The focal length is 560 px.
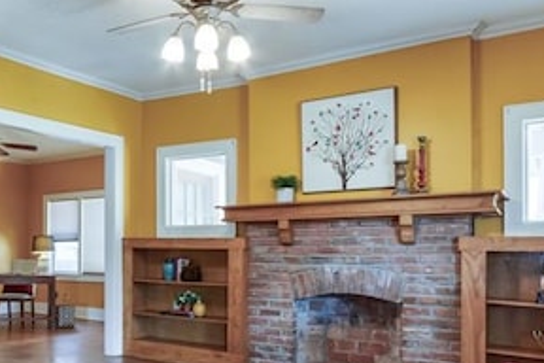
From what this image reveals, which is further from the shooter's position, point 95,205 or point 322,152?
point 95,205

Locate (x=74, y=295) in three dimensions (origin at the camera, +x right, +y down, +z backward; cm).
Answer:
(-332, 191, -891)

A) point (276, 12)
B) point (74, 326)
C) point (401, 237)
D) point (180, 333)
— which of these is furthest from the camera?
point (74, 326)

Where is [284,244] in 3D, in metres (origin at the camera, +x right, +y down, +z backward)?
(0.08, 0.59, -5.16)

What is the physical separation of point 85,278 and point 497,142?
21.6 feet

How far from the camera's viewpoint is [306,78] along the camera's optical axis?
214 inches

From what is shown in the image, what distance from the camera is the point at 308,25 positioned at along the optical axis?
15.2 feet

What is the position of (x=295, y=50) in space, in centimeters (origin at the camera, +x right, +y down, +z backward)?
(16, -111, -515)

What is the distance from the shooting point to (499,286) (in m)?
4.54

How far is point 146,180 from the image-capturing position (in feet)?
20.7

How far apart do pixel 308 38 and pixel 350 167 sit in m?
1.13

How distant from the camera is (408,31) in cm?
483

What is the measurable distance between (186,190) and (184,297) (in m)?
1.19

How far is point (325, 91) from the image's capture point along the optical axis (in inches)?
209

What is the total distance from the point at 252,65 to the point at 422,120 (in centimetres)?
165

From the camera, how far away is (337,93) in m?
5.27

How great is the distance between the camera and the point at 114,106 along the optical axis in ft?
19.9

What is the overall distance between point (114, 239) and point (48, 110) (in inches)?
61.0

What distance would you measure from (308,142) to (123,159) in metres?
2.10

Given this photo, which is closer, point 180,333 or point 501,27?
point 501,27

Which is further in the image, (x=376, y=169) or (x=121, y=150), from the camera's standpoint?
(x=121, y=150)

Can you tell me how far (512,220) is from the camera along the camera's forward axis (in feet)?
15.1

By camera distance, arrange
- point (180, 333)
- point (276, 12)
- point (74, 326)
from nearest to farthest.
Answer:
1. point (276, 12)
2. point (180, 333)
3. point (74, 326)
